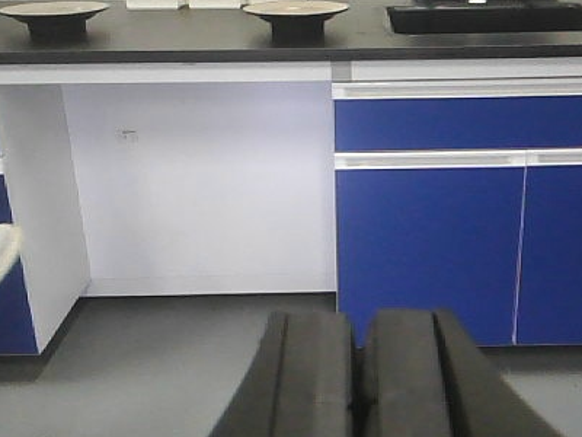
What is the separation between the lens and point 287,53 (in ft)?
4.430

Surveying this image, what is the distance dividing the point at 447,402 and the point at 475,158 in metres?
1.385

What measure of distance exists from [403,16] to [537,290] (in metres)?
0.763

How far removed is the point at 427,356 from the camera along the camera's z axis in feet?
0.346

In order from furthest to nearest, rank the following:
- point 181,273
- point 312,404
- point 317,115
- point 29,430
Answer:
point 181,273, point 317,115, point 29,430, point 312,404

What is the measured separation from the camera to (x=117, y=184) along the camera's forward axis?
1.903 metres

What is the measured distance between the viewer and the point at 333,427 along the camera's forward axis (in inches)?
3.48

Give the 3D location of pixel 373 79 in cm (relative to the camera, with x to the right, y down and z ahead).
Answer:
(15.8, -26.9, 137.5)

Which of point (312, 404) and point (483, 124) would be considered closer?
point (312, 404)

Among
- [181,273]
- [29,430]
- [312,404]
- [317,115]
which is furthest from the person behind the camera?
[181,273]

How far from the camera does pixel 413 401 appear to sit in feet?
0.316

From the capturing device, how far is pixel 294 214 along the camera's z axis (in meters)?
1.905

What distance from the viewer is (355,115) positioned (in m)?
1.410

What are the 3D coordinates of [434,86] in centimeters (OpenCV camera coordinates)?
(27.8, -25.6, 137.5)

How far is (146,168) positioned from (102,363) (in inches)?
18.99

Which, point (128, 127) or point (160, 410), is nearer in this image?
point (160, 410)

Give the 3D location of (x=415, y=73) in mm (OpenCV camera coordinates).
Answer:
(239, -279, 1363)

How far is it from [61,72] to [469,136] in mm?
795

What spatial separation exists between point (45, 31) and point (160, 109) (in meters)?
0.353

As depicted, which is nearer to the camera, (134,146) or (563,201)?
(563,201)

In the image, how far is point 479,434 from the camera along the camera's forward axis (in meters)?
0.083

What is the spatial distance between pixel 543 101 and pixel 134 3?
1.071 m

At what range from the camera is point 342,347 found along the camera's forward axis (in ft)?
0.345
